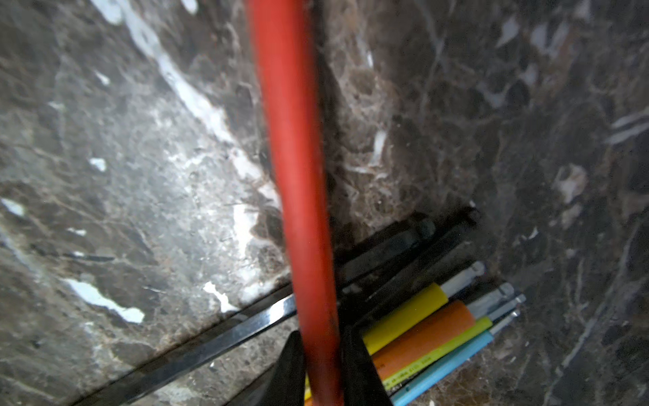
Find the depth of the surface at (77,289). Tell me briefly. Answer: I'd estimate 89 mm.
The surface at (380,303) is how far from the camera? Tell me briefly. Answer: Close to 101 mm.
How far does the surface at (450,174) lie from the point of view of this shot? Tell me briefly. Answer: It's roughly 84 mm from the lens.
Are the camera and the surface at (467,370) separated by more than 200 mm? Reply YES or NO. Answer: NO
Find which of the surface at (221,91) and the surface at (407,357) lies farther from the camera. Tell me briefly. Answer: I'd go with the surface at (407,357).
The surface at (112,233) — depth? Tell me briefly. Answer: Its depth is about 82 mm.
